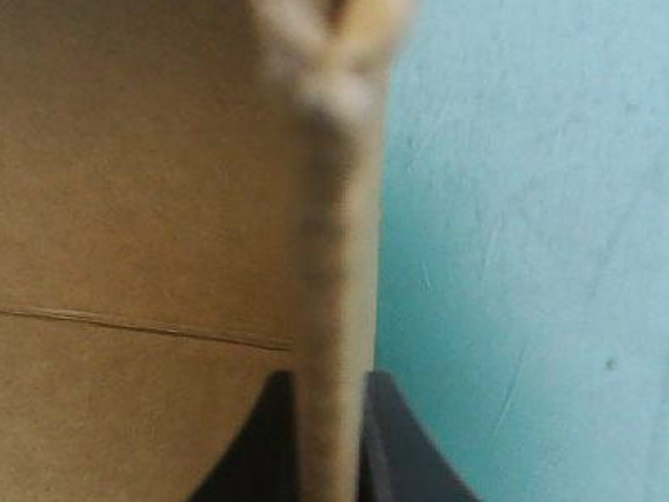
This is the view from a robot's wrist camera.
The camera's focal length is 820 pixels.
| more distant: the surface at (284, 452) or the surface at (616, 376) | surface at (616, 376) |
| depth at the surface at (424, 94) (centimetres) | 33.4 |
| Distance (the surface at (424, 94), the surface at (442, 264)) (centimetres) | 7.0 |
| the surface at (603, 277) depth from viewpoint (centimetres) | 31.6 |
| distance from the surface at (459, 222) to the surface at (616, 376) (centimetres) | 8.1 |
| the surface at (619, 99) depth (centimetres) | 32.2 |
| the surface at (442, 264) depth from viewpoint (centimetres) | 32.5 |
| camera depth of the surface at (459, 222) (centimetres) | 32.6 |
